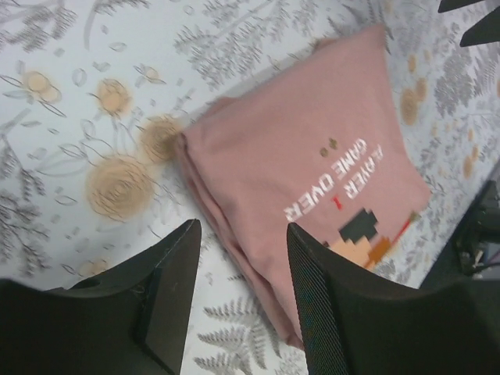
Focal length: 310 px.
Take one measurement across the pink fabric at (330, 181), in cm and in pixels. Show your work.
True size ≈ 17.5 cm
Opposite edges: (270, 81), (374, 254)
Apparent size = √((374 - 270)² + (254 - 81)²) = 202 px
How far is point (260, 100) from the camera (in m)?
0.224
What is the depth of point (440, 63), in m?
0.436
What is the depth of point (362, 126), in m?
0.286
